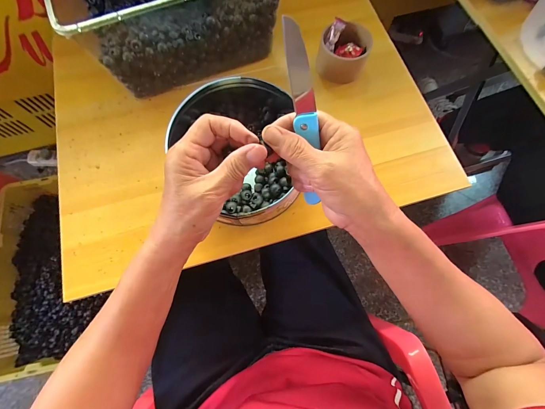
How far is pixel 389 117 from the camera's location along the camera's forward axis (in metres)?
0.433

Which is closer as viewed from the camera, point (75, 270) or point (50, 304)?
point (75, 270)

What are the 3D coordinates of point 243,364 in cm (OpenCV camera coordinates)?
(-4.7, 25.8, 41.5)

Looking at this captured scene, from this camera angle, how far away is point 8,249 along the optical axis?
0.659m

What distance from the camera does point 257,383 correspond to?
33.3cm

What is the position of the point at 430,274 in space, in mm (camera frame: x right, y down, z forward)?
(142, 63, 231)

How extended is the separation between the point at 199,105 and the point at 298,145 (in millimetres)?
232

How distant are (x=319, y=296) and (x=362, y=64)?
40.5 cm

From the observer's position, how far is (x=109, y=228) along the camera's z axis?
0.365 m

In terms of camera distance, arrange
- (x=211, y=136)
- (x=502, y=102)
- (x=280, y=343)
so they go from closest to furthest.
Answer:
(x=211, y=136), (x=280, y=343), (x=502, y=102)

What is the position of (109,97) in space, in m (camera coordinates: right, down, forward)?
(-0.269, -0.177, 0.423)

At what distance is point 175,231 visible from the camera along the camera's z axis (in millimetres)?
224

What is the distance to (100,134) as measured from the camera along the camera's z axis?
0.404m

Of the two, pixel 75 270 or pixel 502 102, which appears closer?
pixel 75 270

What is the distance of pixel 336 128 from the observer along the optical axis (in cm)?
22.7

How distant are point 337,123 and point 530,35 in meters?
0.549

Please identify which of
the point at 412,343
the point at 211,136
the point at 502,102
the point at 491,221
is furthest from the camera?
the point at 502,102

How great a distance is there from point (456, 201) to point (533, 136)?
368mm

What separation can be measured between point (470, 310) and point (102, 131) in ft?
1.751

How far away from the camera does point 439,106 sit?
91.6 cm

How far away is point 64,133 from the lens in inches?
15.86

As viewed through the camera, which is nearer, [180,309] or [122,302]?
[122,302]

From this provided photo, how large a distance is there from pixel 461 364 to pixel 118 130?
0.545m
